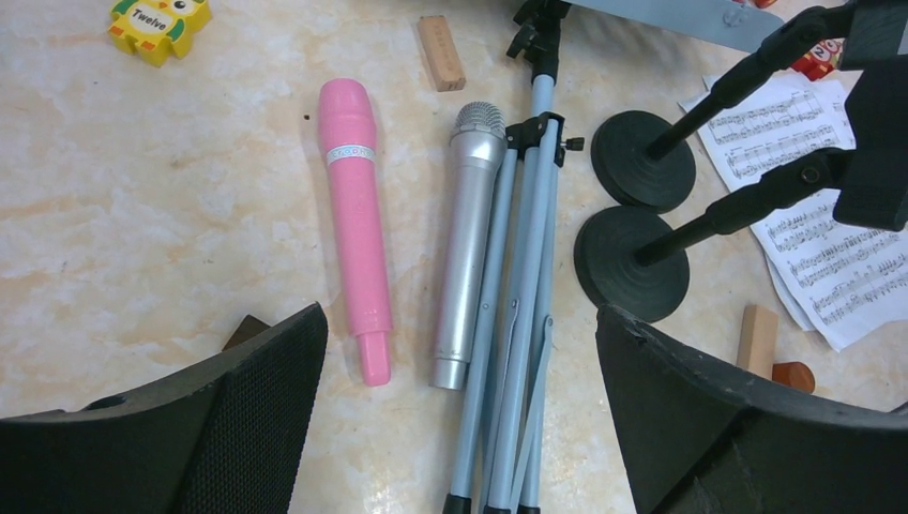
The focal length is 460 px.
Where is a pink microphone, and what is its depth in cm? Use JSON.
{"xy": [345, 107], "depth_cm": 35.0}
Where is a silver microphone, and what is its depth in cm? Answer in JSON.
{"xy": [478, 136], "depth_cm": 37.0}
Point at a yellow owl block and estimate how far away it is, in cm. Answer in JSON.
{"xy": [152, 29], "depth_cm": 35.9}
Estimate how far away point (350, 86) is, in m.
0.358
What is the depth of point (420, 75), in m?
0.429
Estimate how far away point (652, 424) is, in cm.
10.7
